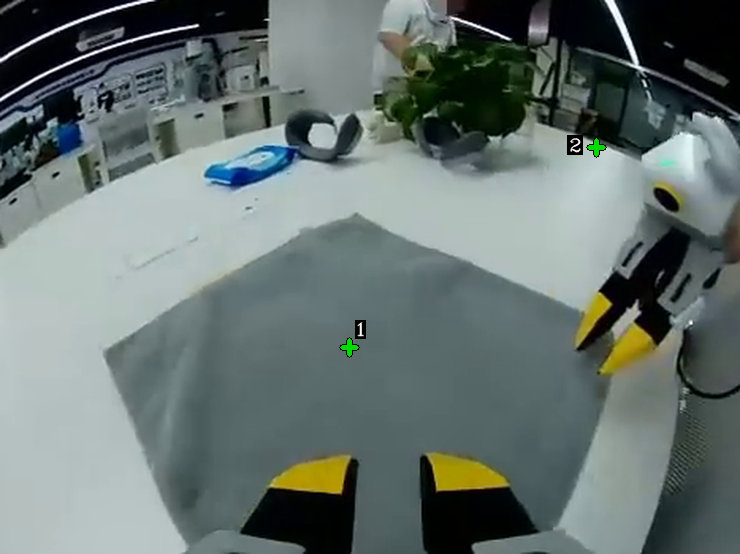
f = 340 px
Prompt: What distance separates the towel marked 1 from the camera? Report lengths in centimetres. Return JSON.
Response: {"answer_cm": 25.7}

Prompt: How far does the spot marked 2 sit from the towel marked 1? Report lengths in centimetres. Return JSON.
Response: {"answer_cm": 151.4}

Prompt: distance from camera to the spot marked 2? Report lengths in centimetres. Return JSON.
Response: {"answer_cm": 117.3}

